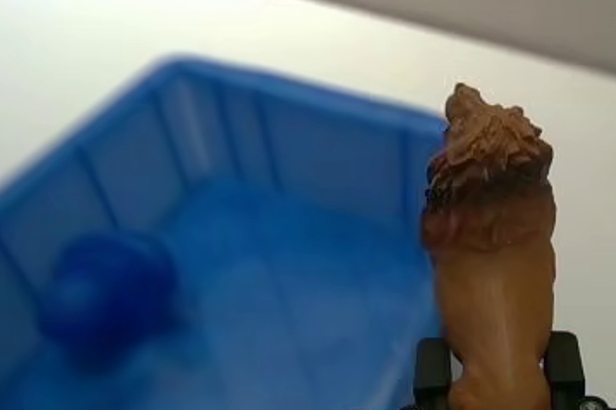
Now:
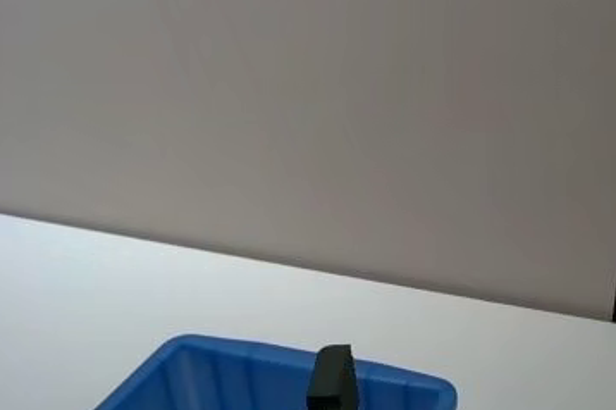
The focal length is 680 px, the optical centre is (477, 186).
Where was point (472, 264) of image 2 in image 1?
[534, 12]
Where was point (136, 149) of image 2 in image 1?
out of view
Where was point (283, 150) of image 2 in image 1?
out of view
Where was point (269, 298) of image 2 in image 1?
[291, 34]
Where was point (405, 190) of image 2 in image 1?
out of view
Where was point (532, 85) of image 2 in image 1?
out of view
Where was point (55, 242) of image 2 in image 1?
out of view
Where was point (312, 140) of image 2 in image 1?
out of view
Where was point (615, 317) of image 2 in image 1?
out of view
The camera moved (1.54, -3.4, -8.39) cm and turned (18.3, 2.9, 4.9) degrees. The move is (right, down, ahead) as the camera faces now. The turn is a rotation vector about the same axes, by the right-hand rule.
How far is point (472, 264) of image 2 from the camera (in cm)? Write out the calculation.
In image 1: (534, 12)
Lens distortion: small
Corrected for the turn = (534, 12) rotated by (-18.3, -2.9, -4.9) degrees = (493, 230)
Disparity in y = 230 - 264 = -34 px
Pixels from centre = 230 - 186 = 44 px
Depth = (focal length * move down - pixels from centre * move ahead) / disparity = (680 * (-3.4) - 44 * (-8.39)) / (-34) = (-2312 - (-369.16)) / (-34) = -1942.84 / (-34) = 57.1 cm
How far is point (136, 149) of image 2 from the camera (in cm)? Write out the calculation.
In image 1: out of view, so can't triangulate
Depth ≈ 61.4 cm
